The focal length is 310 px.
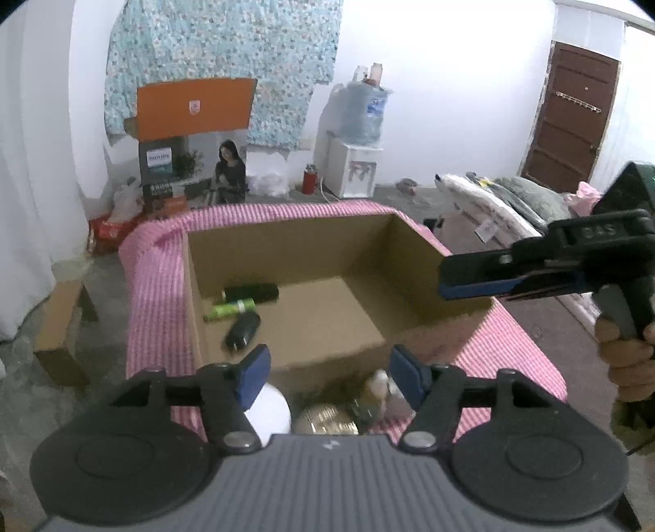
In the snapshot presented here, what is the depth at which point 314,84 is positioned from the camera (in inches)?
63.94

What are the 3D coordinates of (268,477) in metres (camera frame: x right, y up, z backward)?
(-0.012, -0.038, -0.049)

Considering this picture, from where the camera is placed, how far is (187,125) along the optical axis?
946 mm

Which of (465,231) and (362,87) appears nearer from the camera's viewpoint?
(465,231)

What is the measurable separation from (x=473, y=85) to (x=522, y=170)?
126.6 centimetres

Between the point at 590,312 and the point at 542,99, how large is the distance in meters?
2.99

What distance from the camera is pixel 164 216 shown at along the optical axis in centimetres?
111.5

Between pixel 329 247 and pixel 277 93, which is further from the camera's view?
pixel 277 93

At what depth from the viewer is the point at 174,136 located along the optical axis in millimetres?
945

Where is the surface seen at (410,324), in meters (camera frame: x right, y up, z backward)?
(0.116, -0.068, -0.436)

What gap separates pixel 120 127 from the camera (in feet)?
4.19

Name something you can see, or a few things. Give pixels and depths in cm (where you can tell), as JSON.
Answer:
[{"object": "water dispenser", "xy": [352, 164]}, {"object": "black cylinder", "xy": [250, 293], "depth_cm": 40.8}, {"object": "pink checked cloth", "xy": [156, 287], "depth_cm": 40.6}, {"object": "green tube", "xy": [229, 310], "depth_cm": 38.4}, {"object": "gold round lid", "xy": [326, 420], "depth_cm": 25.9}, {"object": "small bottle", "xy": [379, 383], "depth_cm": 24.4}]

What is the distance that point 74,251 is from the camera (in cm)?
107.7

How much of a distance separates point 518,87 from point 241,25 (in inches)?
95.20

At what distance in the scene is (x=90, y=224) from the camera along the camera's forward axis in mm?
1092

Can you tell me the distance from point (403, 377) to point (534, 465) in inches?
2.85

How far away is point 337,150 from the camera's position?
1824 mm

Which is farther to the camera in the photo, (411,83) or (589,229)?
(411,83)
